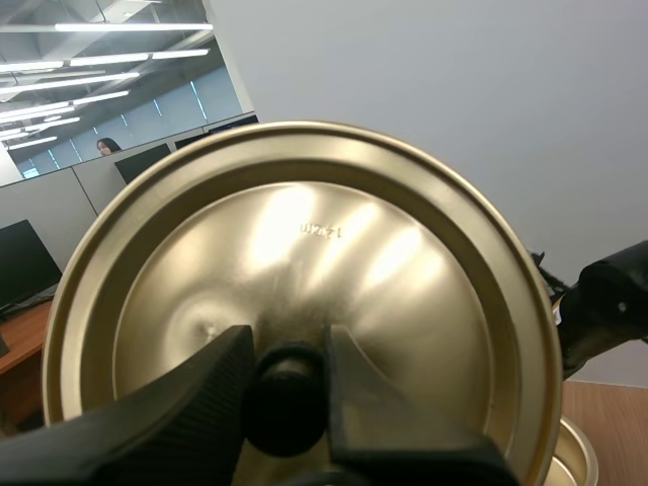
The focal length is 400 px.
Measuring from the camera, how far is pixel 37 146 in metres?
4.256

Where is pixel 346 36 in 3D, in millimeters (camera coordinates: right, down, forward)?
(21, -283, 540)

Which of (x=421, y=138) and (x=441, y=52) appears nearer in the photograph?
(x=441, y=52)

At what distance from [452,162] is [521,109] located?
4.26 inches

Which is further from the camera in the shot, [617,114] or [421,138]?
[421,138]

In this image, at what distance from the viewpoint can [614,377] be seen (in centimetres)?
59.6

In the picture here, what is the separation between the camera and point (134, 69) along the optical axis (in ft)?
13.615

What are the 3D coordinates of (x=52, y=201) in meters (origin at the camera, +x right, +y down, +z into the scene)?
(-1.354, -0.195, 1.891)

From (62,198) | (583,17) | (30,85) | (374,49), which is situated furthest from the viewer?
(30,85)

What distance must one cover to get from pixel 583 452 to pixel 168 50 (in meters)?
4.705

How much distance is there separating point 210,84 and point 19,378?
3.464m

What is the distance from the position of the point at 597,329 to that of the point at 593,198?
25.3 cm

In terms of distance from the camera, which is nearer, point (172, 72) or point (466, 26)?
point (466, 26)

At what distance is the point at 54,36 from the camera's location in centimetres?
382.3

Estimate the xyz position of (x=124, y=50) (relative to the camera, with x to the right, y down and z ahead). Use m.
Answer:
(-2.183, -2.026, 4.108)

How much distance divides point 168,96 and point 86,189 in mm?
2673

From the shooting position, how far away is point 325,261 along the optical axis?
0.475 feet

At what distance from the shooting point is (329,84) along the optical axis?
1.916 ft

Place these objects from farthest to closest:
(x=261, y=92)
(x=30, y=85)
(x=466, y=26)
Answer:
(x=30, y=85)
(x=261, y=92)
(x=466, y=26)

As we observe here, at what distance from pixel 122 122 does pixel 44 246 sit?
112.03 inches

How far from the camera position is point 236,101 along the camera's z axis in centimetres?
410.9

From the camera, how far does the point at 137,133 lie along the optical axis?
4330 millimetres

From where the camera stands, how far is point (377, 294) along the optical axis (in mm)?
143
